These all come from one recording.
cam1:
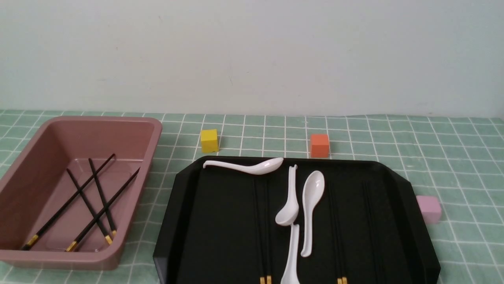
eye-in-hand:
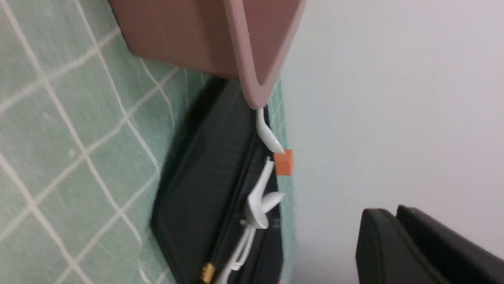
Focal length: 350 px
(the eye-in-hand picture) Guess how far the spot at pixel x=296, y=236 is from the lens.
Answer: about 0.960 m
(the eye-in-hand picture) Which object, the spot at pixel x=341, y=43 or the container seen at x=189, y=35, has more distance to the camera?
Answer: the spot at pixel x=341, y=43
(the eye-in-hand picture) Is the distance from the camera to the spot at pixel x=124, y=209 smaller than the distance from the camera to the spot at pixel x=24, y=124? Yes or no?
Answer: no
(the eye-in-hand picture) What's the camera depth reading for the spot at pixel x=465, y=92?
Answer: about 0.602 m
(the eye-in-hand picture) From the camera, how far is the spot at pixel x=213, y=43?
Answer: about 0.190 m
